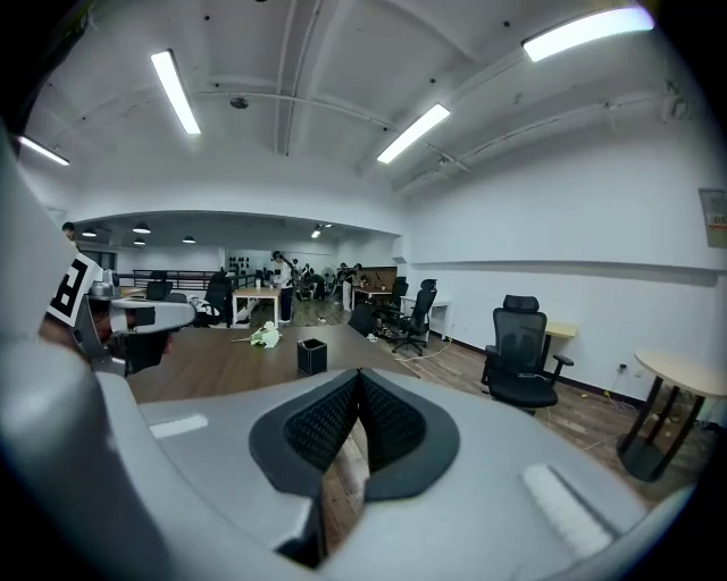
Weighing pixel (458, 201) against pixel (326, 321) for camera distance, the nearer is pixel (458, 201).
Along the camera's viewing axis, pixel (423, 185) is 328cm out.
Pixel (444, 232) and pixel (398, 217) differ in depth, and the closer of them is pixel (444, 232).
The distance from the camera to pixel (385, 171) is 323cm.
